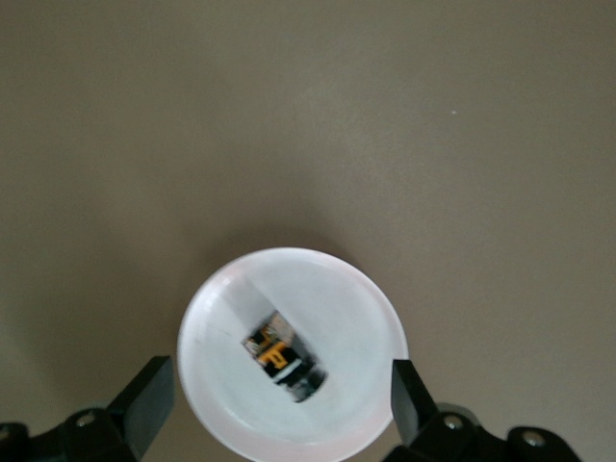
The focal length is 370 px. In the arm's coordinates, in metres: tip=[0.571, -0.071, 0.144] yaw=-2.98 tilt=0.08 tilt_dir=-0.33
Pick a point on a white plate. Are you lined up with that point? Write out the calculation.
White plate: pixel (334, 307)
Going straight down, the gripper lands at: (307, 292)
Offset right in the image ~ 0.022 m
Offset up in the image ~ -0.013 m
Image right, in the arm's axes = (cos(yaw), sin(yaw)) = (cos(-2.98), sin(-2.98)) = (-0.987, -0.161)
Image up, in the arm's axes = (-sin(yaw), cos(yaw)) = (0.161, -0.987)
Move = offset right * image right + offset up * image up = 0.022 * (-0.987, -0.161) + (-0.013) * (0.161, -0.987) = (-0.024, 0.009) m
Goal = tip + move = (0.571, -0.071) + (-0.024, 0.009) = (0.547, -0.062) m
Length of the move = sqrt((-0.024)**2 + 0.009**2) = 0.026 m
Lined up (within 0.02 m)? 0.026 >= 0.02, so no
